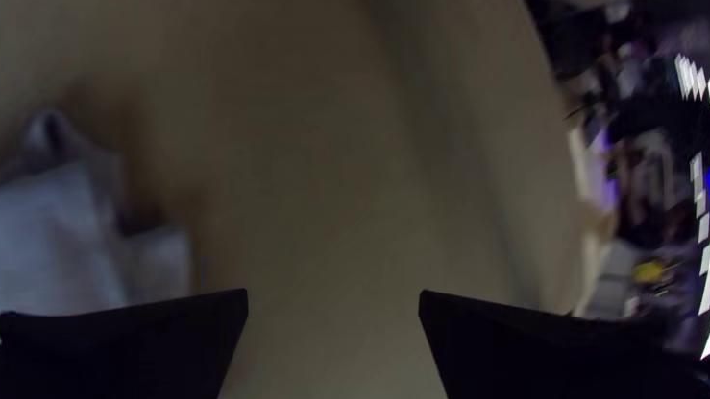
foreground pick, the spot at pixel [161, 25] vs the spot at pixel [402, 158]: The spot at pixel [161, 25].
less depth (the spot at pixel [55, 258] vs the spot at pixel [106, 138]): The spot at pixel [55, 258].
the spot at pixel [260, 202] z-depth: 224 mm.
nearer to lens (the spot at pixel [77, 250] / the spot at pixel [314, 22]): The spot at pixel [77, 250].
